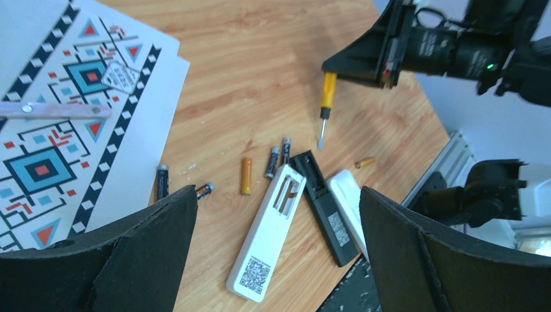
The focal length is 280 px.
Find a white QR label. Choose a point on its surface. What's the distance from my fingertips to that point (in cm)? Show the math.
Where the fingertips would meet: pixel (277, 191), depth ≈ 14.9 cm
White QR label: pixel (337, 227), depth ≈ 35.6 cm
Ahead = object depth - fingertip depth = 35.6 - 14.9 = 20.7 cm
Right of the fingertips ≈ 7.4 cm
Down from the fingertips ≈ 6.9 cm
Distance = √(ahead² + right² + down²) = √(20.7² + 7.4² + 6.9²) = 23.0 cm
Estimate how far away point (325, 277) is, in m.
0.340
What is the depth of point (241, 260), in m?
0.271
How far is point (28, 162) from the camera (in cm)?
21.4
